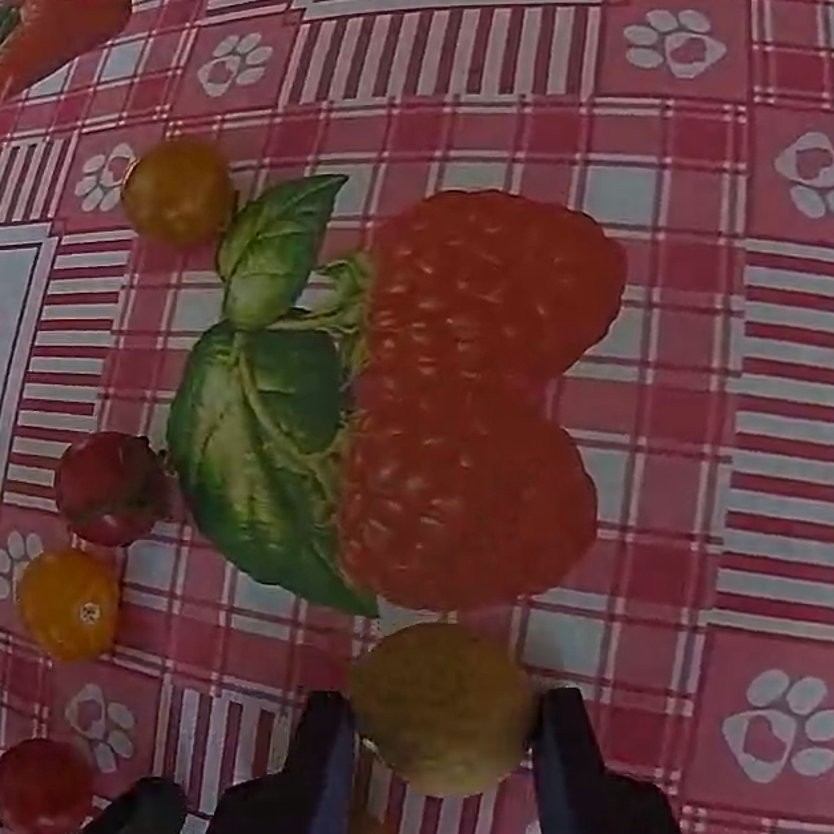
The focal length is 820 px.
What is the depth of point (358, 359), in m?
0.145
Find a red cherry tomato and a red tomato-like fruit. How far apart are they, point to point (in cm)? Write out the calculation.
Red cherry tomato: at (41, 789), depth ≈ 14.2 cm
Red tomato-like fruit: at (108, 483), depth ≈ 13.9 cm
Offset across the image ≈ 6.3 cm
Depth offset = 14.2 - 13.9 = 0.3 cm
Total distance = √(offset across the image² + depth offset²) = √(6.3² + 0.3²) = 6.3 cm
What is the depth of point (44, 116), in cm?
18.3
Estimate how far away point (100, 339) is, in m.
0.165
